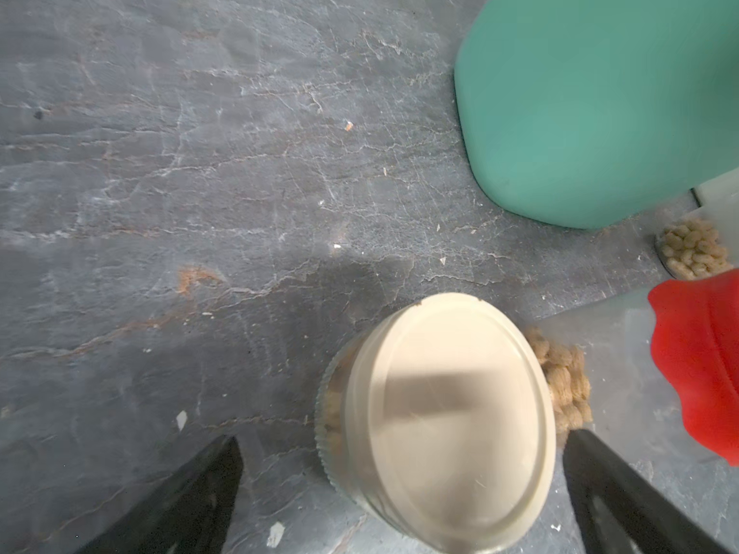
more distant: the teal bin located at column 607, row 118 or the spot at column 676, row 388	teal bin located at column 607, row 118
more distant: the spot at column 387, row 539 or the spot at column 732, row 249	spot at column 732, row 249
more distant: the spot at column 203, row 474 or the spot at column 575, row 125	spot at column 575, row 125
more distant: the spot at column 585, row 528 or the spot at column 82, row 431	spot at column 82, row 431
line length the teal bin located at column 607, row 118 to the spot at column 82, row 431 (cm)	28
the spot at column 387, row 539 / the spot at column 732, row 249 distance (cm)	42
